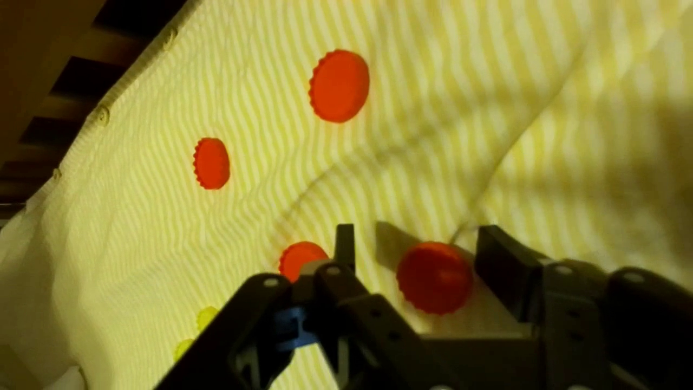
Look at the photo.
(1) I'd like to know which is nearer the camera: the surface at (383, 93) or the surface at (649, 208).
(A) the surface at (383, 93) (B) the surface at (649, 208)
Solution: (B)
(2) quick check: the surface at (657, 212) or the surface at (534, 232) closer to cam?
(A) the surface at (657, 212) (B) the surface at (534, 232)
Solution: (A)
(3) Depth difference? the surface at (66, 359) vs. the surface at (525, 323).
(A) 42.2 cm (B) 27.3 cm (C) 17.6 cm
Solution: (B)
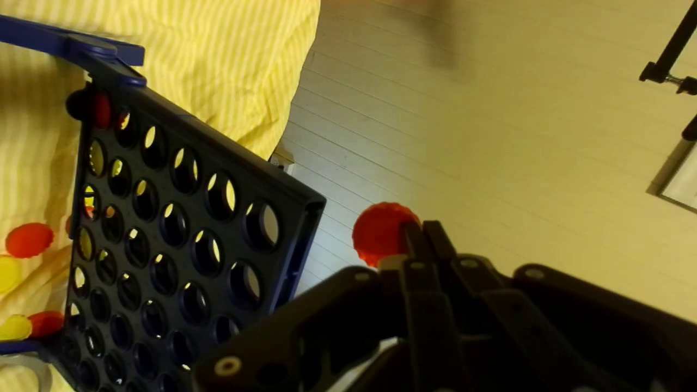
(4) I'd like to know which is nearer the camera: the surface at (422, 307) or the surface at (405, 56).
(A) the surface at (422, 307) (B) the surface at (405, 56)
Solution: (A)
(5) quick check: the surface at (8, 359) or the surface at (493, 232) closer to cam?
(A) the surface at (493, 232) (B) the surface at (8, 359)
Solution: (B)
(6) Depth difference? the surface at (491, 87) vs. the surface at (250, 43).
(A) 97.3 cm (B) 194.4 cm (C) 48.8 cm
Solution: (A)
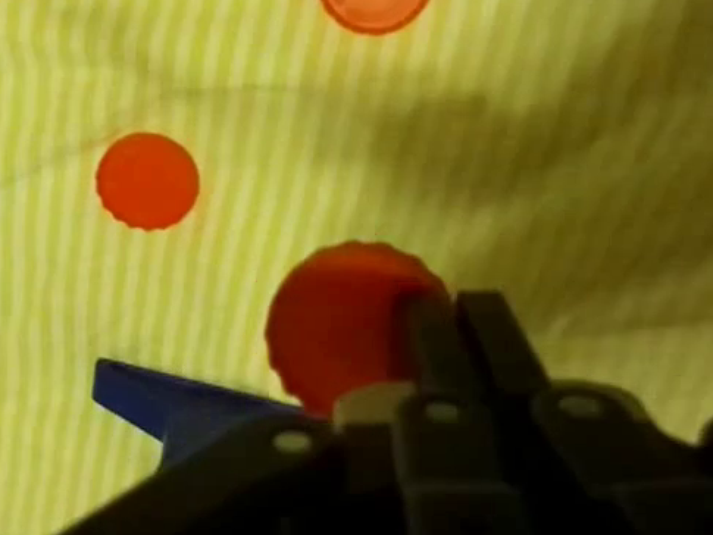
(7) I'd like to know which is nearer the camera: the surface at (46, 444) or the surface at (607, 287).
(A) the surface at (607, 287) (B) the surface at (46, 444)
Solution: (A)
(8) quick check: the surface at (700, 162) or the surface at (644, 418) closer to cam?
(A) the surface at (644, 418) (B) the surface at (700, 162)
Solution: (A)
